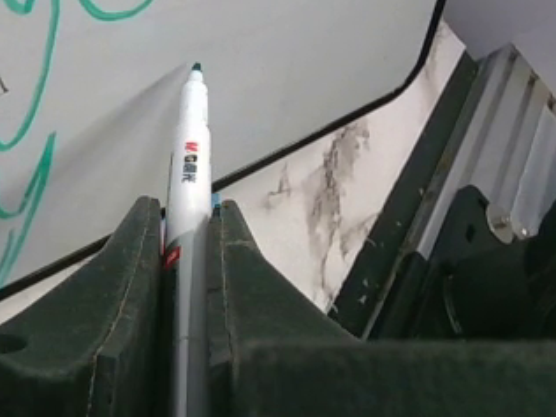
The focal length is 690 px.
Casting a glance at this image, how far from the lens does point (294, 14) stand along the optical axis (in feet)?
0.760

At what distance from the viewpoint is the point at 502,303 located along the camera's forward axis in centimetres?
39.1

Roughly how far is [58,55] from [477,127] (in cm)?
43.8

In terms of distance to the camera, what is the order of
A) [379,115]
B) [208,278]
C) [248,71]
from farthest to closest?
[379,115] → [248,71] → [208,278]

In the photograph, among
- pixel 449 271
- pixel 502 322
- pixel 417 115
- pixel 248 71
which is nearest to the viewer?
pixel 248 71

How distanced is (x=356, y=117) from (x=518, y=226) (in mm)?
266

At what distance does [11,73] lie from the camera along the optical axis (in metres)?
0.169

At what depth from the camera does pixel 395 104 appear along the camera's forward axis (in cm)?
48.2

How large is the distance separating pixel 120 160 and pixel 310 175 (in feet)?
0.614

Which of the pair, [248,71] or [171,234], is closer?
[171,234]

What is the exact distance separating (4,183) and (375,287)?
25.4 cm

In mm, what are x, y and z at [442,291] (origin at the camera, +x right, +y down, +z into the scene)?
(96, 47, 422)

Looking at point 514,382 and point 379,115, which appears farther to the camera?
point 379,115

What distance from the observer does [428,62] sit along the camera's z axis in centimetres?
53.3

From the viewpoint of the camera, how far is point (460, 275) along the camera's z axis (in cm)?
42.0

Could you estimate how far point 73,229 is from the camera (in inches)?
9.01

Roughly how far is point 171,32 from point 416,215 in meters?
0.293

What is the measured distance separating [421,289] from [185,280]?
32.9 cm

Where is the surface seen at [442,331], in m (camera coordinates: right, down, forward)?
(0.093, 0.069, 0.411)

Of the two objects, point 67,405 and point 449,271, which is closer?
point 67,405

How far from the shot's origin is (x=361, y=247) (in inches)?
15.95

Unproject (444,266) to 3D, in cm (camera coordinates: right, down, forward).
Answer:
(10.0, 3.4, 43.5)

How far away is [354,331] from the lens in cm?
38.0
